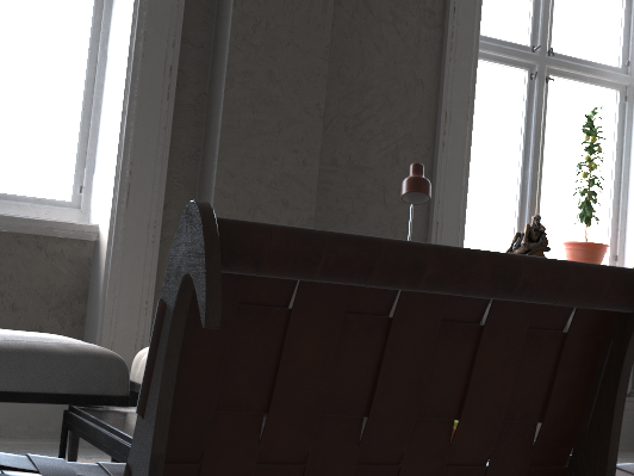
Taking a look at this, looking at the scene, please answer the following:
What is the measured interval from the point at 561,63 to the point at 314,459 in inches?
205

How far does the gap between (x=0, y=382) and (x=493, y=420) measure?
2324 mm

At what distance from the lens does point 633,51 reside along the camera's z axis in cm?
611

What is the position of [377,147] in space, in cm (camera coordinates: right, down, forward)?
(28, -43, 493)

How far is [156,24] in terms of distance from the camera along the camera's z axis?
4.45 meters

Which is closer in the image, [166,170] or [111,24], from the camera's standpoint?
[166,170]

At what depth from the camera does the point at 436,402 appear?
1.05 meters

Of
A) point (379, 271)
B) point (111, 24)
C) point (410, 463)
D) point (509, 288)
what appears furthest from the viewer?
point (111, 24)

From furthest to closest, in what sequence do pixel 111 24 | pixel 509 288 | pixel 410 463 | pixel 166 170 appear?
pixel 111 24, pixel 166 170, pixel 410 463, pixel 509 288

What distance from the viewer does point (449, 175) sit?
5.07 metres

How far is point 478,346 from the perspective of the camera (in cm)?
104

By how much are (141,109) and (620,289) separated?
11.7ft

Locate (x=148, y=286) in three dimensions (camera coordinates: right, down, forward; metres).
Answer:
(-0.70, 0.20, 4.41)

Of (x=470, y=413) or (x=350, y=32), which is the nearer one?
(x=470, y=413)

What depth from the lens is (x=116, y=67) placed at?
15.0 ft

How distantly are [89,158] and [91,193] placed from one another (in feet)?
0.52

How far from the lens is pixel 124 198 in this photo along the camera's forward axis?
4.38 m

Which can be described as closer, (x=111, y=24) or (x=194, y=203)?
(x=194, y=203)

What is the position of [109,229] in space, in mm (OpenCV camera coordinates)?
(-853, -36, 4375)

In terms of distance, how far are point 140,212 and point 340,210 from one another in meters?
0.95

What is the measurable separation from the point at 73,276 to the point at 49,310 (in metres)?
0.17

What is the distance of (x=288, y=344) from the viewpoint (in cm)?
96

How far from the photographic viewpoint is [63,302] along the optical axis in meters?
4.51
